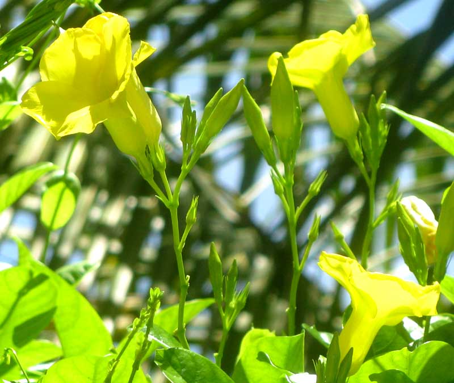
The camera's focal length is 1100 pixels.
the green leaf at [74, 316] depth (from camera) (centimeters): 49
dist the green bud cluster at [226, 288] to the green stem at [178, 252] (centimeters): 3
distance from camera to the flower petal at [375, 303] (centimeters): 41
the green flower bud at [282, 104] distance from viewpoint (centimeters): 48
the green bud cluster at [226, 288] z distance from camera (centimeters): 46
distance from camera to the green stem at [178, 252] (centimeters): 44
true distance the green flower bud at [282, 104] to the curved flower tube at [96, 86] (centimeters): 8
depth of the curved flower tube at [96, 86] (centimeters): 45
